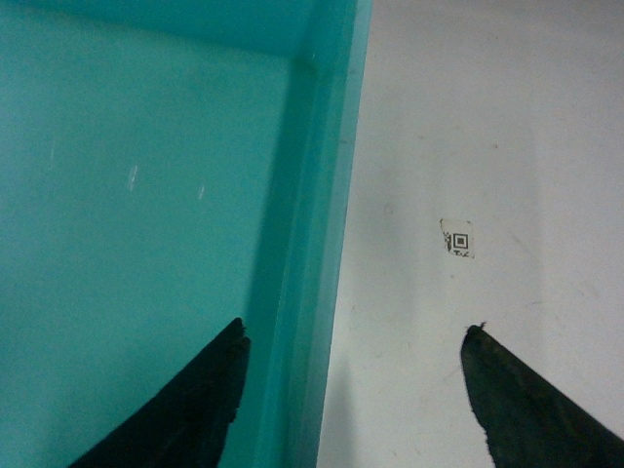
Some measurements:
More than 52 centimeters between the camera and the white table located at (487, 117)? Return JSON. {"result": false}
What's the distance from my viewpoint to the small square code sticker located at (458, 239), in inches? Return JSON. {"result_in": 7.6}
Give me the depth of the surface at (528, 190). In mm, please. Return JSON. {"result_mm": 206}
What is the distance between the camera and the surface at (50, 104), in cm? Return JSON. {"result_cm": 19.3}
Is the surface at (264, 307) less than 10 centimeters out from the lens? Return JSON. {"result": false}
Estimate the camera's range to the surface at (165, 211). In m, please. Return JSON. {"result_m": 0.186}
